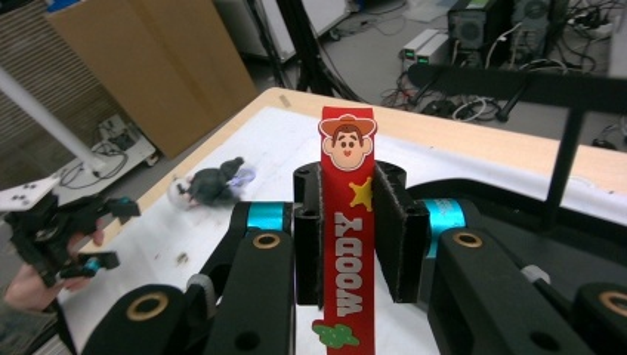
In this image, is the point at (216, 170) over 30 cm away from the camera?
yes
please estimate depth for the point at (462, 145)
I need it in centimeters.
46 cm
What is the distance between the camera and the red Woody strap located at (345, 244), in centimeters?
10 cm
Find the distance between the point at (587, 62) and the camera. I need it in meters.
1.34 m
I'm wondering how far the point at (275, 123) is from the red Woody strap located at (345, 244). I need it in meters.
0.57 m
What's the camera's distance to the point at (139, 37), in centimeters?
157 cm
